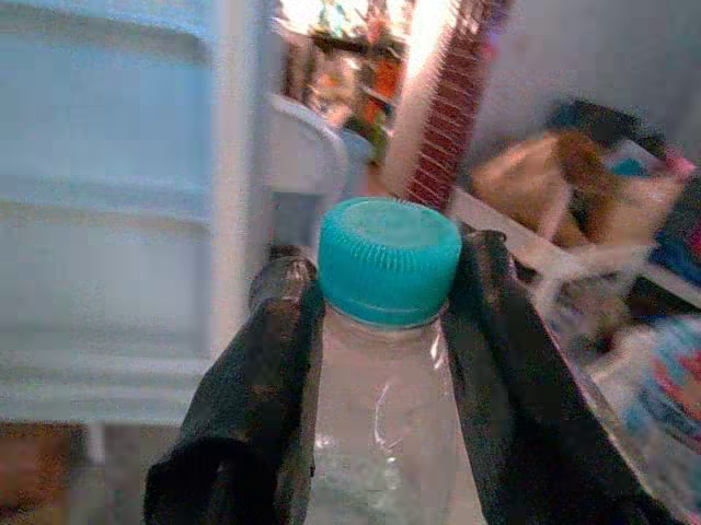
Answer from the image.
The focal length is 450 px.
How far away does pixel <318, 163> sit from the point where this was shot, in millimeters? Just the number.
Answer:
718
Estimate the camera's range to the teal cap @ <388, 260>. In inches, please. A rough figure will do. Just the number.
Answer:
3
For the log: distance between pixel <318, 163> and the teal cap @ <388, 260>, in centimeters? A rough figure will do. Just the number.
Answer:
66
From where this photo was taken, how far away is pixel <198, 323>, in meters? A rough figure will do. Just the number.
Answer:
0.59
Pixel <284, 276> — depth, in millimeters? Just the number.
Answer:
87
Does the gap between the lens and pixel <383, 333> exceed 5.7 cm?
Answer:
yes
